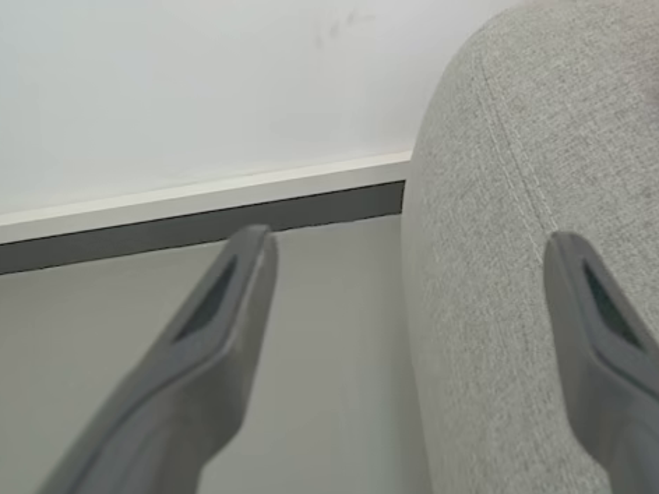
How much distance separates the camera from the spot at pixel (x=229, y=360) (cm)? Close to 8.9 cm.
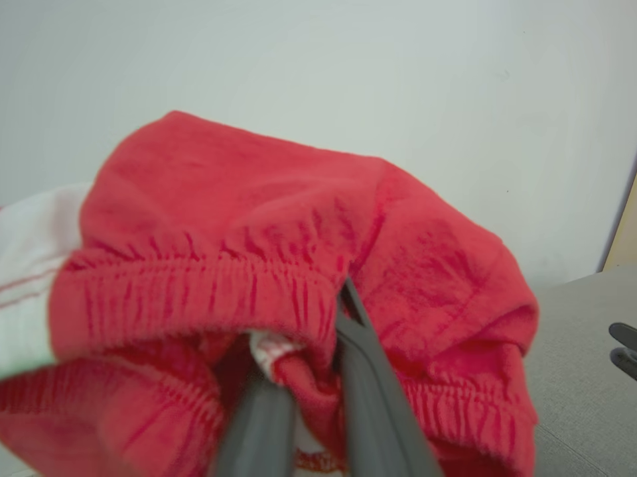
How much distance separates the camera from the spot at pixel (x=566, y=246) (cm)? Close to 123.5 cm.
